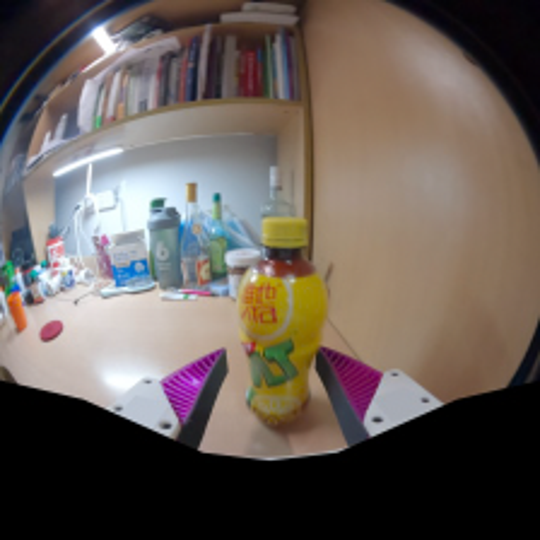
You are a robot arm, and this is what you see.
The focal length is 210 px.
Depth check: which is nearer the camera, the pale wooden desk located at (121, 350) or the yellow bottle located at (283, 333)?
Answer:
The yellow bottle
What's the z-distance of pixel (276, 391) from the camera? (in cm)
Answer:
Around 14.1 cm
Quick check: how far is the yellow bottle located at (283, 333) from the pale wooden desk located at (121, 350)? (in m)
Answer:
Around 0.314 m
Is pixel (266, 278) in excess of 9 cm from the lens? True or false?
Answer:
True
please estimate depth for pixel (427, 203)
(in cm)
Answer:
Around 15.0 cm
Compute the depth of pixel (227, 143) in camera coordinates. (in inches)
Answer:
Around 26.8 in
